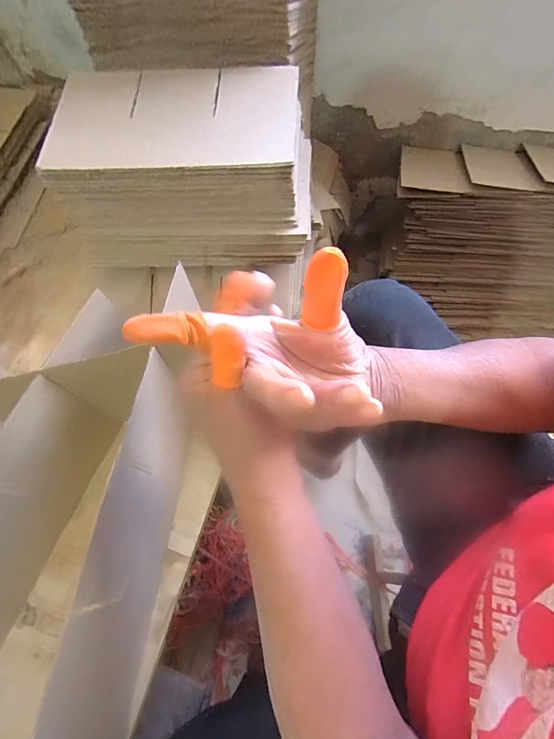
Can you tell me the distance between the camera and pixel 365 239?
3.602 feet

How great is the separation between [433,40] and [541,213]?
0.370 m

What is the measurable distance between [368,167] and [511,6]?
1.207ft

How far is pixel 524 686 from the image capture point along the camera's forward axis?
18.4 centimetres

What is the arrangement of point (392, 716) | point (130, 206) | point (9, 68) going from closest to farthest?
1. point (392, 716)
2. point (130, 206)
3. point (9, 68)

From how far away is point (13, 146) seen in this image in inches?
29.55

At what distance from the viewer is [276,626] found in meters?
0.248

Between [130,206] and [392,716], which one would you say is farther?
[130,206]

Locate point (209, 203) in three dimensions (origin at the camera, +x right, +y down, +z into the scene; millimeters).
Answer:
(-94, -232, 505)

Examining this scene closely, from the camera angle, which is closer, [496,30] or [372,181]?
[496,30]

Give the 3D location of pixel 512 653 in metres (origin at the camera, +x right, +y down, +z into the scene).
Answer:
(0.130, 0.157, 0.200)

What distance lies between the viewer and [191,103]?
526mm

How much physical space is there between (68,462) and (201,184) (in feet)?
1.340

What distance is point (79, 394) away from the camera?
1.450ft

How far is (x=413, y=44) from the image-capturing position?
2.162ft

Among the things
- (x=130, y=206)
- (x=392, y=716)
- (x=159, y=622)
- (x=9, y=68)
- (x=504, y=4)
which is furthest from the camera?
(x=9, y=68)

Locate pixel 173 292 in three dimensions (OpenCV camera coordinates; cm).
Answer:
(-12.8, -9.5, 44.5)

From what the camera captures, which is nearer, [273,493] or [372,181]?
[273,493]

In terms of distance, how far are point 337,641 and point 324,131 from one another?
3.148ft

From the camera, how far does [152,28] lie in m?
0.554

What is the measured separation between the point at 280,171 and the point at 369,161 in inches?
21.81

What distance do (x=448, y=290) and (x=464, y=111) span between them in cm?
36.7

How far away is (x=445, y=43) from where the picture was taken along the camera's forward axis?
65.2 cm
